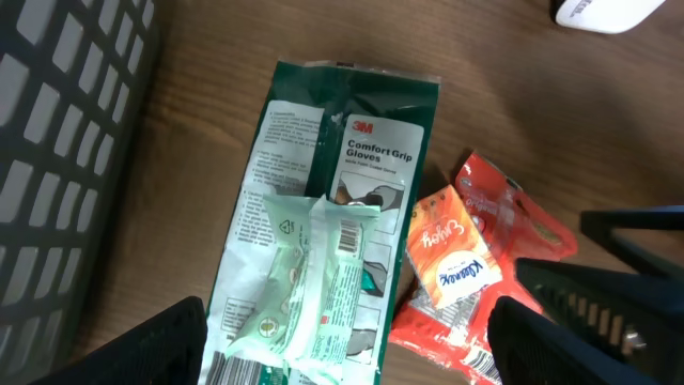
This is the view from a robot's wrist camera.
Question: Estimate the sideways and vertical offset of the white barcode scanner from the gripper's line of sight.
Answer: About 25.4 centimeters right and 7.9 centimeters up.

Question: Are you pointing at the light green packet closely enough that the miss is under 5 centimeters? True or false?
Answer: False

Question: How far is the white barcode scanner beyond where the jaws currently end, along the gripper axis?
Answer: 30.4 centimeters.

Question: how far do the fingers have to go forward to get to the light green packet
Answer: Still 8.6 centimeters.

